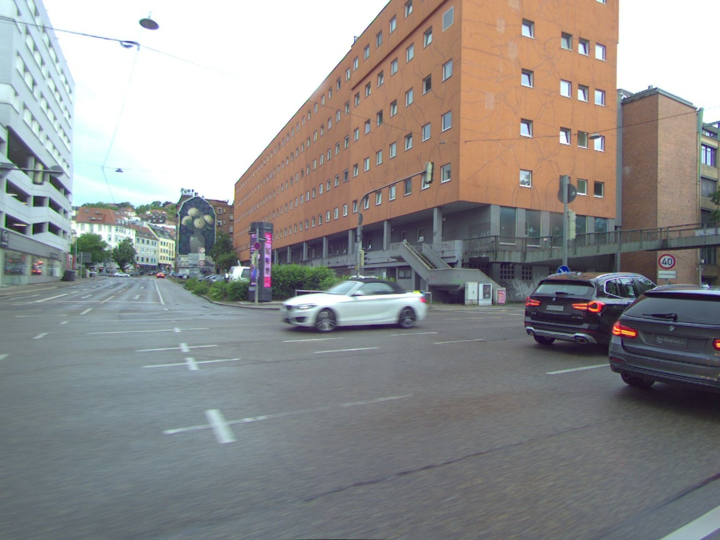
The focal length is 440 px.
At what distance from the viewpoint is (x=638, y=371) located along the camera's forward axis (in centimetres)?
510

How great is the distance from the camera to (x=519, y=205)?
36396 millimetres

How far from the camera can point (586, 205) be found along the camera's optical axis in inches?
1566

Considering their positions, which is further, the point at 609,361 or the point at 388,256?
the point at 388,256

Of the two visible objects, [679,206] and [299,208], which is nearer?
[679,206]

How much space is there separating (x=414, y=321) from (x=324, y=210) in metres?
46.0

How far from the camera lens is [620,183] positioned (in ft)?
150

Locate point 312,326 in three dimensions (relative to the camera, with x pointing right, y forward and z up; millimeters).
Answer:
(-1360, 12390, -1517)

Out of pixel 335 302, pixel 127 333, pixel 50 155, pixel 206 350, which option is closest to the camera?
pixel 206 350

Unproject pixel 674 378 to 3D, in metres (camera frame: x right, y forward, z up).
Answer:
(3.25, 4.73, -1.08)

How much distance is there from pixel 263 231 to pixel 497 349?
1911 cm

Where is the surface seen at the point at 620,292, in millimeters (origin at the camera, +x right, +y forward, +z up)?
(3037, 5323, -251)

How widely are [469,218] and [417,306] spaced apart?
2522cm

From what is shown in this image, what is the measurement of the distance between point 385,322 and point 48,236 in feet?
173

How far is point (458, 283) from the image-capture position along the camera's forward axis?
30.2 metres

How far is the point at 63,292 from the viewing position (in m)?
28.5

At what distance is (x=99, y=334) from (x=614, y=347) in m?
10.1

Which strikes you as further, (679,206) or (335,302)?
(679,206)

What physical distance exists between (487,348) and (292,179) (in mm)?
65822

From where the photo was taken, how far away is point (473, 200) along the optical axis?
34.8 meters

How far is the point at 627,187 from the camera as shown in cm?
4519

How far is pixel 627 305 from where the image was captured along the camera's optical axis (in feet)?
17.5

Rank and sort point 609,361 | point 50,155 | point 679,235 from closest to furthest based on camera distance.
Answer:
point 609,361 < point 679,235 < point 50,155
